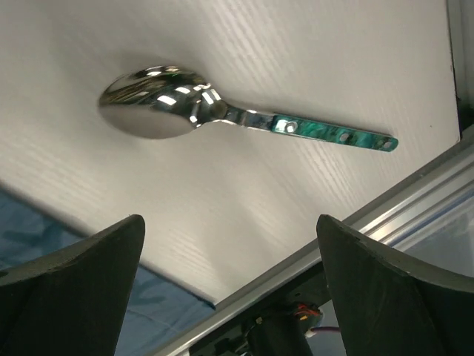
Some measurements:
Looking down the gripper's axis, how far ahead of the tips is the spoon?
4.6 centimetres
Tell me the sideways distance I'd have to cover to line up with the spoon.
3.4 centimetres left
